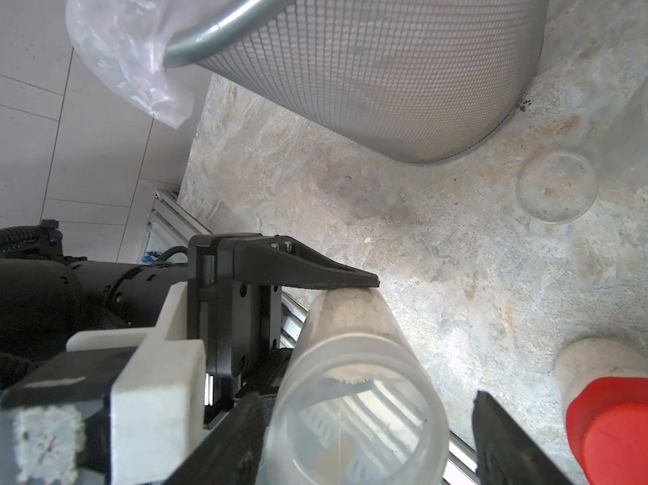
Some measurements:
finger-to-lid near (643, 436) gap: 17 centimetres
